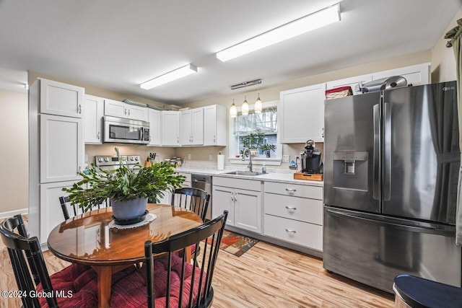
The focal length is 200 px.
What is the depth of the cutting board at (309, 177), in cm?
245.3
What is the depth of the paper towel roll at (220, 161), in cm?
385.7
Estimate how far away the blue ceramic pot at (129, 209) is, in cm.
133.4
